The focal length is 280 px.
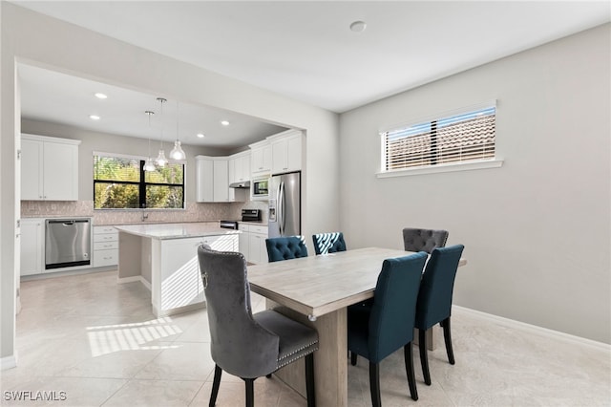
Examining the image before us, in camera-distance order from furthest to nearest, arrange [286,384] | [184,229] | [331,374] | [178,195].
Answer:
[178,195], [184,229], [286,384], [331,374]

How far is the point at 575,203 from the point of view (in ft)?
8.21

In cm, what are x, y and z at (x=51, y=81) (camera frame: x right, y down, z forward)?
(-303, -145, 334)

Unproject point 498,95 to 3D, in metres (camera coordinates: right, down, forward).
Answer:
(2.03, -1.14, 2.94)

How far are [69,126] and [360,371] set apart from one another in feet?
20.8

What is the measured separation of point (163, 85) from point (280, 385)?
2.84 metres

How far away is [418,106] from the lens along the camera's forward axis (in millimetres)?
3613

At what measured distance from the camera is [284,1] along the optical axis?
210 centimetres

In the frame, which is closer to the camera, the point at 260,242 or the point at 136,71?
the point at 136,71

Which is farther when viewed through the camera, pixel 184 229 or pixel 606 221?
pixel 184 229

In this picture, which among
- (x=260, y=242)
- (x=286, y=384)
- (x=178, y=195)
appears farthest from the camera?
(x=178, y=195)

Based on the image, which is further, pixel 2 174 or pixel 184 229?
pixel 184 229

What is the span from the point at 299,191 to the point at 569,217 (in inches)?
121

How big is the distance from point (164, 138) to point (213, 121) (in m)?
1.83

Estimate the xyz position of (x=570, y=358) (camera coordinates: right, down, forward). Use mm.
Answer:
(2130, 1247, 2256)

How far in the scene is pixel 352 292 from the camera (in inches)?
59.0

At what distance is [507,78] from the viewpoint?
2.88 meters

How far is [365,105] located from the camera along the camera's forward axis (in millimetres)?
4242

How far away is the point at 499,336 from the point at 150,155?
267 inches

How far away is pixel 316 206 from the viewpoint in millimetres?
4281

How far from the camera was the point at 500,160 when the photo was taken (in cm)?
292

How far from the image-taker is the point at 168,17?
7.46ft

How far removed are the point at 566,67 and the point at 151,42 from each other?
380 cm
